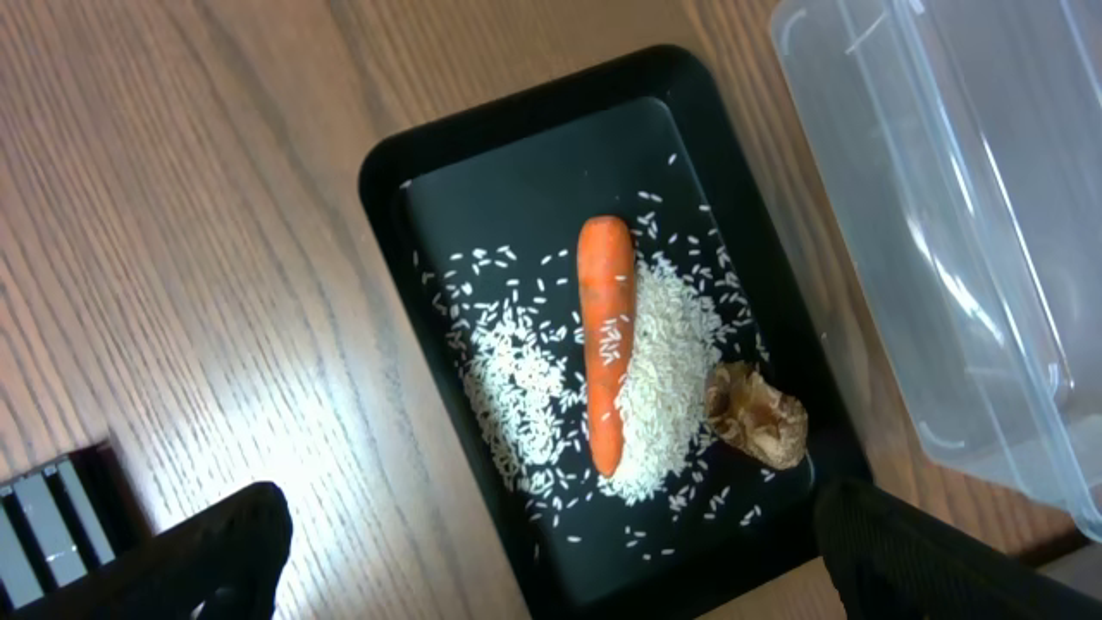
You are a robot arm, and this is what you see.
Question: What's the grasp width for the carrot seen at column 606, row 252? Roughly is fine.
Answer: 24mm

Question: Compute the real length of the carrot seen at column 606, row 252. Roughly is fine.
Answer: 131mm

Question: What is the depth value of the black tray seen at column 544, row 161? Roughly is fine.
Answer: 309mm

